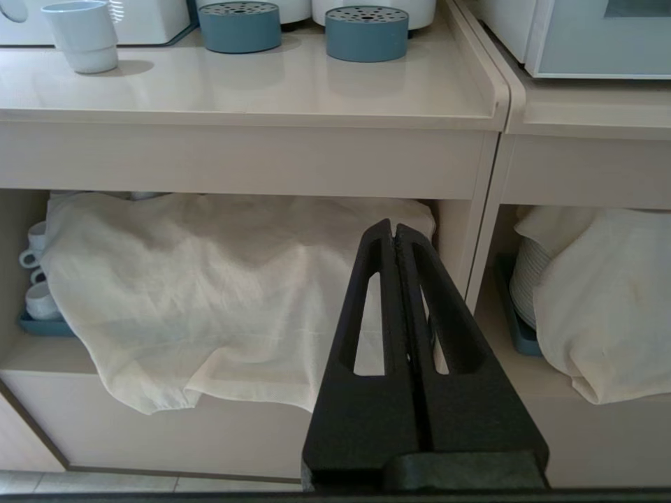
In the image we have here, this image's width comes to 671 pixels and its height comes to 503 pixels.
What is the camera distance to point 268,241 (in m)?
0.778

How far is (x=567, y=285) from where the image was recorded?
0.712m

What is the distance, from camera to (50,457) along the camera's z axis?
1019 mm

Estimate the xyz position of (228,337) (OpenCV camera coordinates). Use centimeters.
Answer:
(-19.3, 15.6, 83.0)

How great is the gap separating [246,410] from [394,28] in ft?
2.297

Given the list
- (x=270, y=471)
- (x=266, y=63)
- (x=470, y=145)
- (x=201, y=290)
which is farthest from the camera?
(x=270, y=471)

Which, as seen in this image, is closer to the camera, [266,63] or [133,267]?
[266,63]

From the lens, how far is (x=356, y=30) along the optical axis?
0.607m

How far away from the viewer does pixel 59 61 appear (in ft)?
2.132

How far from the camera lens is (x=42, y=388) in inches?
34.44

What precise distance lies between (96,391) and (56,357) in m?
0.099

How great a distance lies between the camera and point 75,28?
0.567 metres

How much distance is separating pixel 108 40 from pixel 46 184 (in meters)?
0.201

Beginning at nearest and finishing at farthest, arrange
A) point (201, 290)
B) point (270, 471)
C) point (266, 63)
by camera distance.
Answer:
point (266, 63), point (201, 290), point (270, 471)

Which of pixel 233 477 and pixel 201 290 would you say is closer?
pixel 201 290

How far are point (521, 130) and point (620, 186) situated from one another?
14.5 cm

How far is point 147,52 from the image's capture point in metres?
0.677

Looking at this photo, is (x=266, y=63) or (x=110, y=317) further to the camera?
(x=110, y=317)

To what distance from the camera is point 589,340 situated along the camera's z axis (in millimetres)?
766

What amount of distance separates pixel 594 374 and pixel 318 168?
0.602m

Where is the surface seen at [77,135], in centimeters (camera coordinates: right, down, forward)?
(-29.2, -13.2, 52.5)

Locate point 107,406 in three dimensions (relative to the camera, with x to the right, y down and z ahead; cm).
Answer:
(-44.5, 30.2, 89.4)

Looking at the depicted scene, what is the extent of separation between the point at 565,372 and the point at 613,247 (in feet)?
0.825
